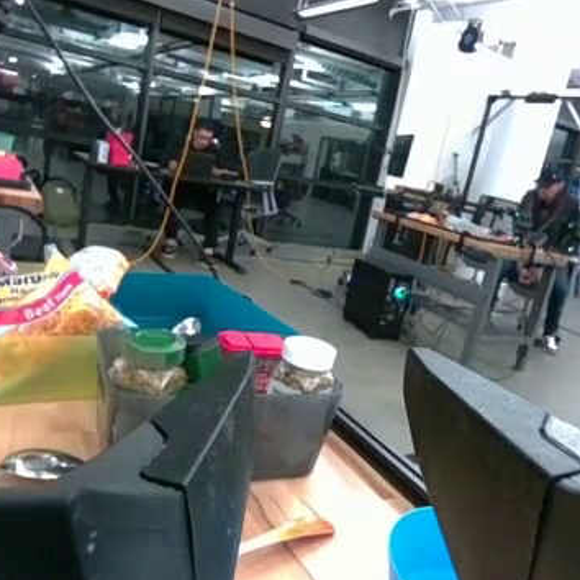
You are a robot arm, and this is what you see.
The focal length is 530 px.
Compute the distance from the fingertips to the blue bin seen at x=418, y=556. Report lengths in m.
0.293

